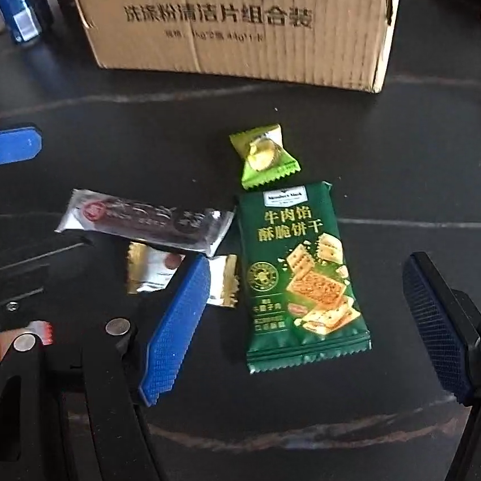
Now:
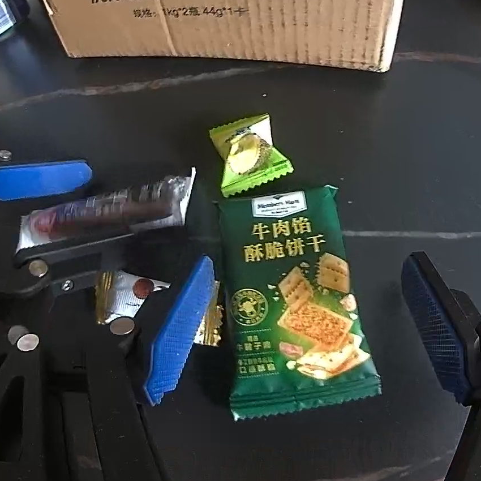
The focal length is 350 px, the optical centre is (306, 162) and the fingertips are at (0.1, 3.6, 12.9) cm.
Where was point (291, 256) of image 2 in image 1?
[296, 236]
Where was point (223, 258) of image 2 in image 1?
[242, 238]
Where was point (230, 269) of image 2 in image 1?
[246, 246]
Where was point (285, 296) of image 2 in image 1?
[292, 267]
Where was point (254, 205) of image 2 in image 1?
[265, 197]
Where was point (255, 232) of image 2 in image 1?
[267, 218]
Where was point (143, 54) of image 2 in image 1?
[171, 69]
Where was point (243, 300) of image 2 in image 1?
[257, 271]
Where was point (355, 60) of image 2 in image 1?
[353, 82]
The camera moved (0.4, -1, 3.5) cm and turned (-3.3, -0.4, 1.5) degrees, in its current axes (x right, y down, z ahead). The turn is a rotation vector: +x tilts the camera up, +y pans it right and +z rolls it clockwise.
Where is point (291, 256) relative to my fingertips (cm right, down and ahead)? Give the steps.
Same point in image 1: (296, 236)
Lens distortion: small
Without the rotation = (296, 236) rotated by (3.3, 0.4, -1.5) degrees = (300, 215)
Parallax in y = 215 - 256 = -41 px
Pixels from centre = 215 - 162 = 53 px
Depth = (focal length * move down - pixels from centre * move ahead) / parallax = (350 * (-1) - 53 * 3.5) / (-41) = (-350 - 185.5) / (-41) = -535.5 / (-41) = 13.1 cm
Right of the camera = (x - centre x) * depth / focal length = (291 - 306) * 13.1 / 350 = -0.6 cm
Down from the camera = (y - centre y) * depth / focal length = (256 - 162) * 13.1 / 350 = 3.5 cm
From the fingertips = (right, down, depth) - fingertips = (-0.6, 3.5, 13.1) - (0.1, 3.6, 12.9) = (-0.7, -0.1, 0.2) cm
If I closed now, would that point be between the fingertips? yes
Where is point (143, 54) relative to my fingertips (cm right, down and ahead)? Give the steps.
Same point in image 1: (171, 69)
Lens distortion: too large to triangulate
Depth by eye: about 20.2 cm
Right of the camera: about -10.6 cm
Down from the camera: about -7.0 cm
From the fingertips = (right, down, depth) - fingertips = (-10.6, -7.0, 20.2) - (0.1, 3.6, 12.9) = (-10.7, -10.6, 7.3) cm
If I closed now, would that point be between the fingertips? no
